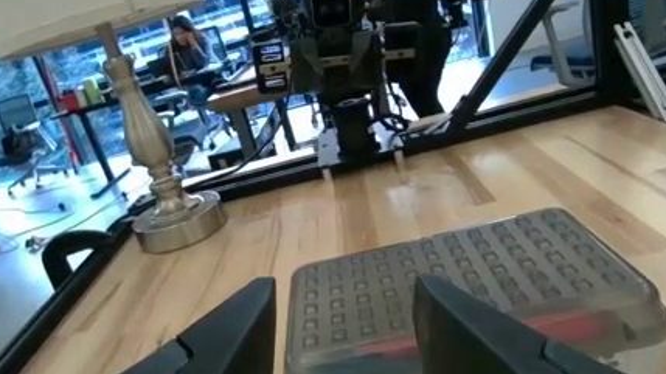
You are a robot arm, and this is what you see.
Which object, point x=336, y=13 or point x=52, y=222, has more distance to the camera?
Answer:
point x=52, y=222
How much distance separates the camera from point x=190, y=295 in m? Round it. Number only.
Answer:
0.51
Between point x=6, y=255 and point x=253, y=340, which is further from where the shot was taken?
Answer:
point x=6, y=255
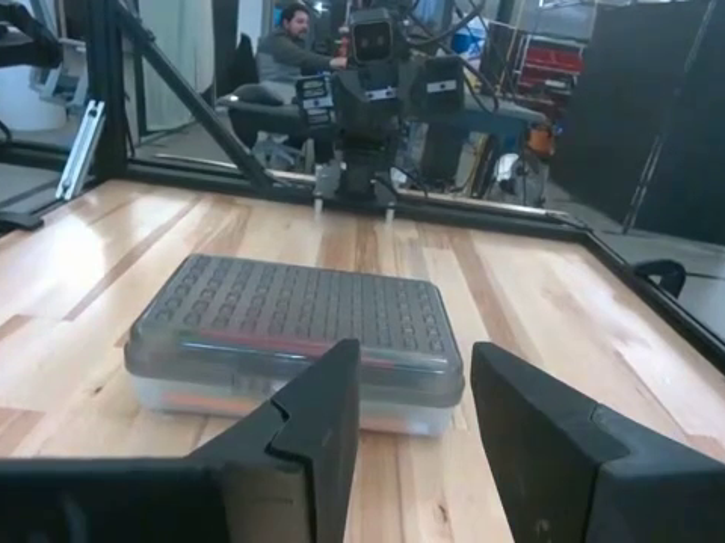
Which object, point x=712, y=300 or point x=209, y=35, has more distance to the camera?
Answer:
point x=209, y=35
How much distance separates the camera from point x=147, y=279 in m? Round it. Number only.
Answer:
0.47
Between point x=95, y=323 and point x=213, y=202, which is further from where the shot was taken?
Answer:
point x=213, y=202
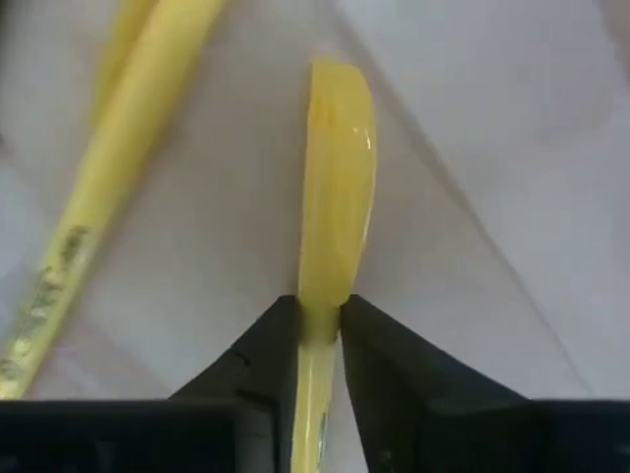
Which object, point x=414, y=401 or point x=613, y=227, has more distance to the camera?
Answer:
point x=613, y=227
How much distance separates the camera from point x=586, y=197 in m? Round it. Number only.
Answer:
0.11
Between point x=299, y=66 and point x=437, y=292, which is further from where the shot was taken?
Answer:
point x=437, y=292
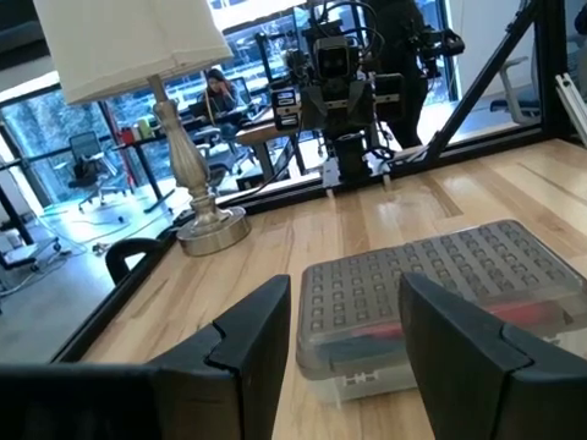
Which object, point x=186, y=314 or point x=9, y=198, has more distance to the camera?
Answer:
point x=9, y=198
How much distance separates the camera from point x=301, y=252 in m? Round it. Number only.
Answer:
0.56
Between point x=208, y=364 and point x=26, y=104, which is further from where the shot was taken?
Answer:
point x=26, y=104
